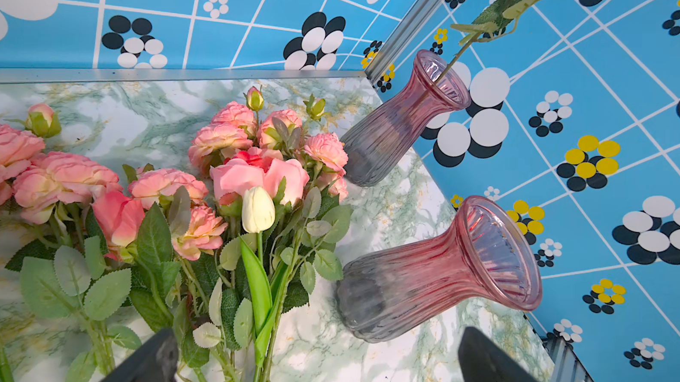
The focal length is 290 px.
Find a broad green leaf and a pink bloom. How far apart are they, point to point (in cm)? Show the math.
Broad green leaf: pixel (105, 296), depth ≈ 24.4 cm
Pink bloom: pixel (200, 240), depth ≈ 29.4 cm
Offset in the image plane ≈ 7.0 cm
Depth offset = 29.4 - 24.4 = 5.0 cm
Distance = √(offset in the image plane² + depth offset²) = √(7.0² + 5.0²) = 8.6 cm
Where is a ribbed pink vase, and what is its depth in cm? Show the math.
Location: (400, 285)
Opposite edges: (338, 287), (529, 247)
Span in the image = √((529 - 338)² + (287 - 247)²) = 195 px
Real span ≈ 21.3 cm
Distance from the camera = focal length × real span / span in the image = 290 × 21.3 / 195 = 31.7 cm
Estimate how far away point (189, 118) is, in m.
0.424
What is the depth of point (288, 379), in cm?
31.9
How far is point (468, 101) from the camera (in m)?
0.399
